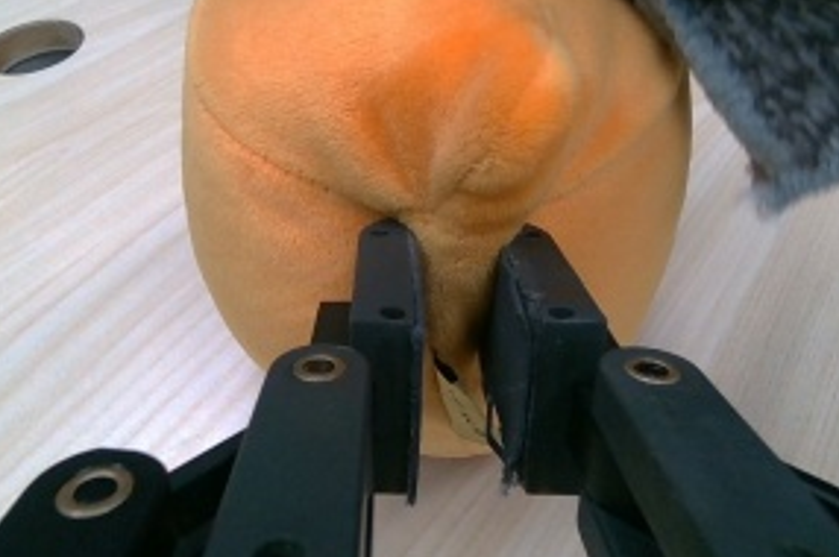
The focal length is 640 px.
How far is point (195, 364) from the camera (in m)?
0.193
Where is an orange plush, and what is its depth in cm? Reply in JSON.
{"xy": [435, 80], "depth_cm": 8.1}
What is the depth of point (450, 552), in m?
0.157
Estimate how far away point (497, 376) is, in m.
0.089
